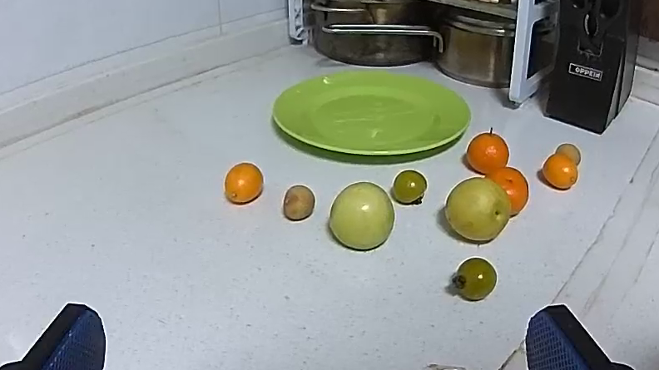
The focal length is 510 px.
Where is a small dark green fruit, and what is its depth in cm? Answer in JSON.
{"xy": [409, 185], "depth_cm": 43.2}
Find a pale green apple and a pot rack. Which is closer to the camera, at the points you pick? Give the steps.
Pale green apple: pixel (361, 214), depth ≈ 37.3 cm
Pot rack: pixel (488, 2), depth ≈ 58.4 cm
Comparison: 37.3 < 58.4
Closer: pale green apple
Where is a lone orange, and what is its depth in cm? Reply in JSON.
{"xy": [243, 181], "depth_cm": 43.9}
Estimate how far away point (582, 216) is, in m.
0.412
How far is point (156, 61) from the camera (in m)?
0.689
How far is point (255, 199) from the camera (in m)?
0.453
